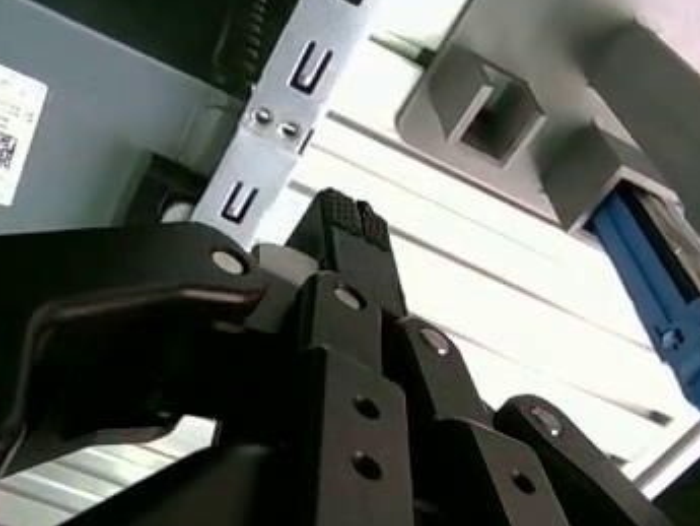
Can you tell me which is farther away, the surface at (67, 498) or the surface at (13, 409)? Tell me briefly.

The surface at (67, 498), it's more distant.

What is the depth value of the surface at (502, 476)? Tell me briefly.

I'd say 94mm.

Seen from the camera, which is farther off, the surface at (431, 508) or the surface at (496, 390)? Tell me briefly.

The surface at (496, 390), I'd say.

Depth to the surface at (558, 323), please. Tell me briefly.

The depth is 439mm.

What is the distance between the surface at (496, 390) and the surface at (502, 110), measured point to point? Tell me briefly.

Best guess: 181mm.

distance camera the surface at (502, 110)
Tell me briefly.

It's 347mm away.

